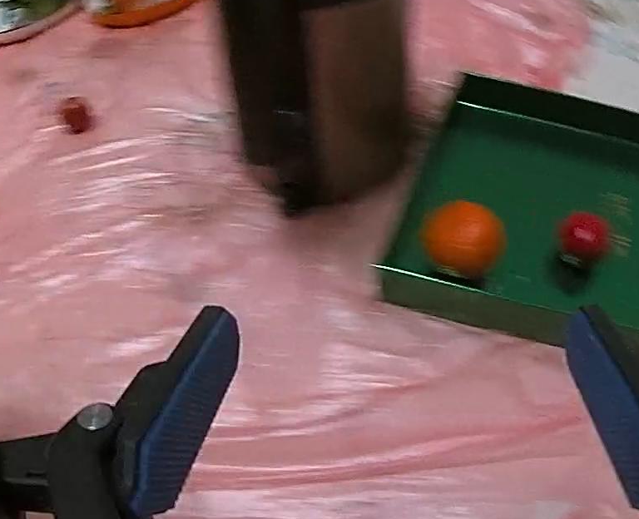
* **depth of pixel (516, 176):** 358 millimetres
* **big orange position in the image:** (464, 234)
